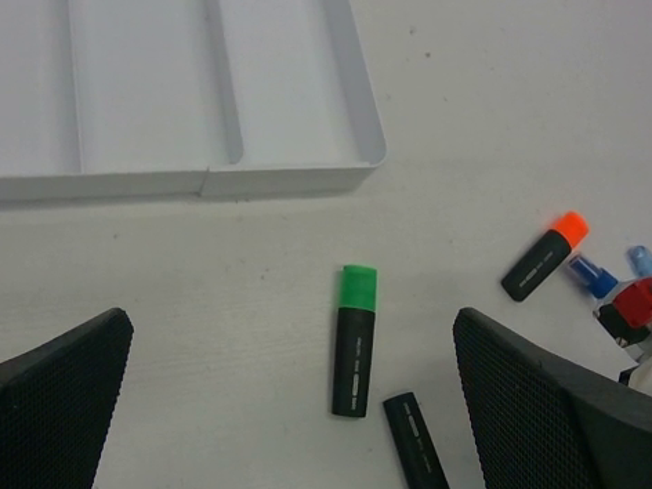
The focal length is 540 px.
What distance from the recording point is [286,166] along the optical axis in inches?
14.30

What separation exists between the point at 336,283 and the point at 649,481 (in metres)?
0.327

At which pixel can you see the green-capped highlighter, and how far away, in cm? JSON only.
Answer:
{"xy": [351, 337], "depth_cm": 37.0}

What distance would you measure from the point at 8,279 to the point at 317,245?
203 mm

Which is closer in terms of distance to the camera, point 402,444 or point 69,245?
point 69,245

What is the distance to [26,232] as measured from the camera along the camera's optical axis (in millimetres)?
332

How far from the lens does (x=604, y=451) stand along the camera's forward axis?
0.263ft

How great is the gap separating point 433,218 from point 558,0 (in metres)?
0.335

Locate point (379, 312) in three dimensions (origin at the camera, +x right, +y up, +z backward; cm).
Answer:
(3.9, -5.1, -40.1)

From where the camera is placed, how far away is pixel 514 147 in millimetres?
502

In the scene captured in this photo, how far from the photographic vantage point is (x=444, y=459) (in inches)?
15.01

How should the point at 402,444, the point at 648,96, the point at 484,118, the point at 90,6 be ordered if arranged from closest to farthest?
the point at 402,444 < the point at 90,6 < the point at 484,118 < the point at 648,96

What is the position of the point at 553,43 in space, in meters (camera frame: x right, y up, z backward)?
(0.238, 0.211, -0.569)

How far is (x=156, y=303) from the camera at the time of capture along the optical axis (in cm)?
34.7

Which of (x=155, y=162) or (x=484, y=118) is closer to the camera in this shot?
(x=155, y=162)

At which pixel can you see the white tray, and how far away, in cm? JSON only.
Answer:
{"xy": [357, 138], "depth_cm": 43.3}

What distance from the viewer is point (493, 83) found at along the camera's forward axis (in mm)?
519

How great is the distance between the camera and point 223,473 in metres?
0.329

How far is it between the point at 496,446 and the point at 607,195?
0.478 metres
